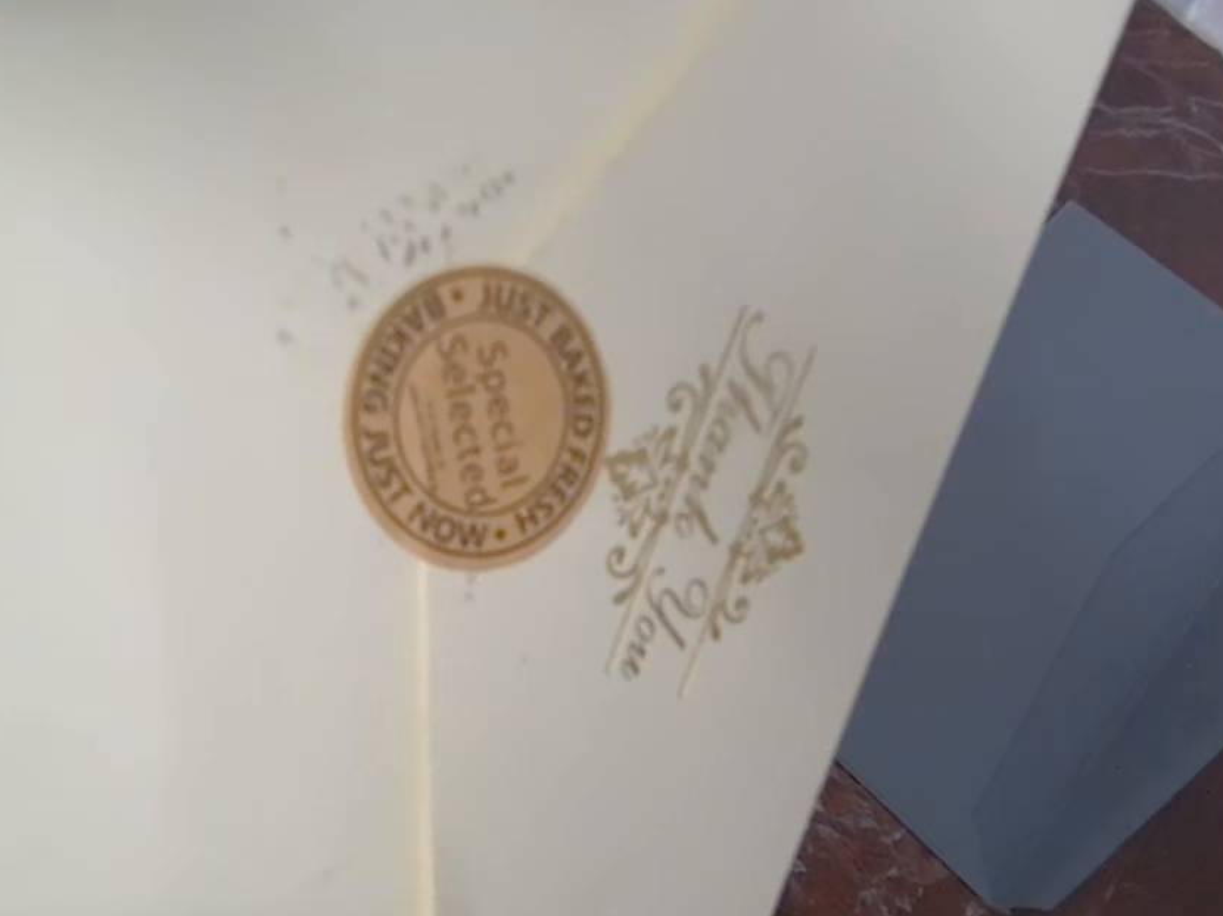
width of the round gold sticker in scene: 2.3 cm.
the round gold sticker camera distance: 8.7 cm.
